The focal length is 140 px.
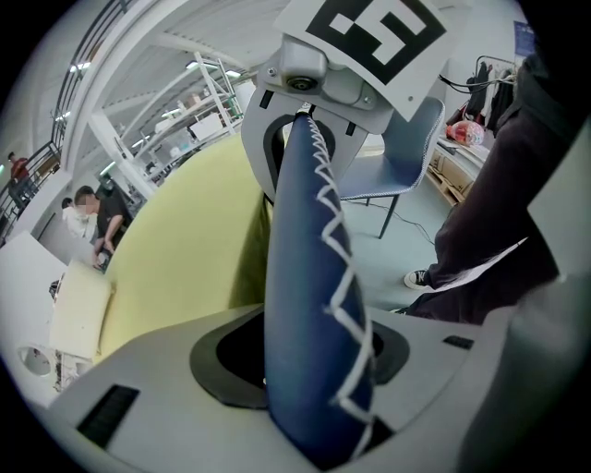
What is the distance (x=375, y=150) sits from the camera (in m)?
1.903

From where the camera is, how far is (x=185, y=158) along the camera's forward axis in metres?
1.704

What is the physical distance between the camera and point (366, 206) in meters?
1.136

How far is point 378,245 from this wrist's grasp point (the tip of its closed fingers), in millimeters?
1002

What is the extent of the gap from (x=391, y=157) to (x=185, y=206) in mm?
945

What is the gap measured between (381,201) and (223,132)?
1.905 meters

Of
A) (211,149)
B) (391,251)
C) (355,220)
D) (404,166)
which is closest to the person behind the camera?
(404,166)

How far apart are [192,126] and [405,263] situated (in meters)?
2.471

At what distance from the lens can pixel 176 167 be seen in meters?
1.728

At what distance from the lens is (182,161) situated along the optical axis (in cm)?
171.0

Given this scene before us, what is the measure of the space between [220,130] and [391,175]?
72.83 inches

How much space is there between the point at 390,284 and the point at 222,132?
2231mm

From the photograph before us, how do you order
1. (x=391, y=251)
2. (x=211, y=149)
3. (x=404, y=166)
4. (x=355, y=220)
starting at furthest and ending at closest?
(x=355, y=220)
(x=391, y=251)
(x=211, y=149)
(x=404, y=166)

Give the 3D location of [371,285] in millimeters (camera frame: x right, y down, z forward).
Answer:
(477, 339, 813)

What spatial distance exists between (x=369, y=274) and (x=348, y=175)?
2.109ft

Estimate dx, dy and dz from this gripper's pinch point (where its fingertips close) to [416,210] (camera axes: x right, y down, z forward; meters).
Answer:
(1.037, -0.260, 0.892)

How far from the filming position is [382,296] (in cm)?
76.2

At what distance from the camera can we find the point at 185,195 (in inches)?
14.09

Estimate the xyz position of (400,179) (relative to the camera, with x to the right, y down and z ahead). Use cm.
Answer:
(50.2, -26.5, 57.1)

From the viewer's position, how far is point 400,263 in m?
0.822

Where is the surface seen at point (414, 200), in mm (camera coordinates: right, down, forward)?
(1083, -314, 1065)

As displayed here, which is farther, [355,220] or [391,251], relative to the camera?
[355,220]

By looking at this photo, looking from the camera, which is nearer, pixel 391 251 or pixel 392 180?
pixel 392 180

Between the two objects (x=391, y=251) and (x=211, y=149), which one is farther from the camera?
(x=391, y=251)

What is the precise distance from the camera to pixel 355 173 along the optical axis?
68.9 cm

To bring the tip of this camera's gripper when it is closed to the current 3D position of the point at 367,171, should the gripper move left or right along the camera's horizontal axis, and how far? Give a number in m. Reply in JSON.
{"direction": "right", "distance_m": 0.366}

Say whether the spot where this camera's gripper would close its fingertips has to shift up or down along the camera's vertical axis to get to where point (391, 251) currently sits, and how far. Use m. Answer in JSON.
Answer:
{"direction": "down", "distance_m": 0.075}
